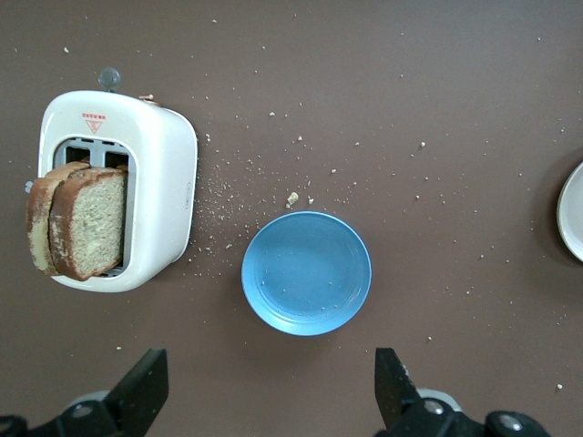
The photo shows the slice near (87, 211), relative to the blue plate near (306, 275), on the left.
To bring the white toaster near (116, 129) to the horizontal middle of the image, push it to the right.
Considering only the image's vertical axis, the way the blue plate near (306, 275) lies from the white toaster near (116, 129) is down.
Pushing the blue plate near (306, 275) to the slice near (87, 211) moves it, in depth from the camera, closer
